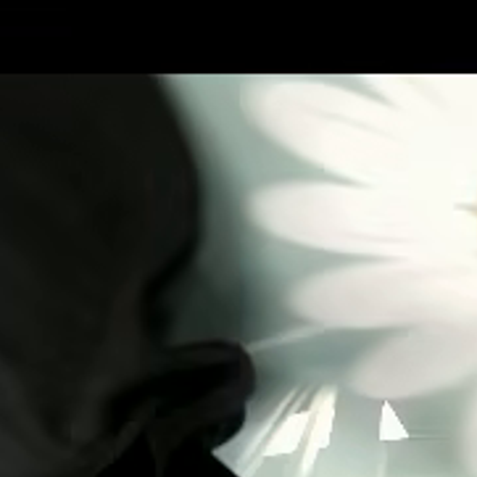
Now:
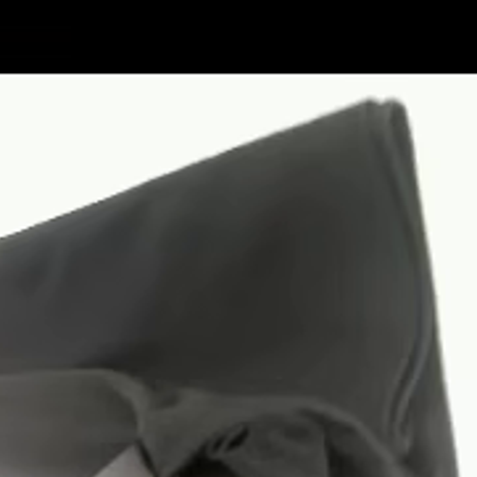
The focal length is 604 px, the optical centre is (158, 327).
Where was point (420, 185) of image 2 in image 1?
out of view
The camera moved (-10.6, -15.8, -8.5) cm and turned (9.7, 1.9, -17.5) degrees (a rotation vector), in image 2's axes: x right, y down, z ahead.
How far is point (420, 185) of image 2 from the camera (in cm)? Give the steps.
Same point in image 1: out of view, so can't triangulate
Depth ≈ 19.7 cm
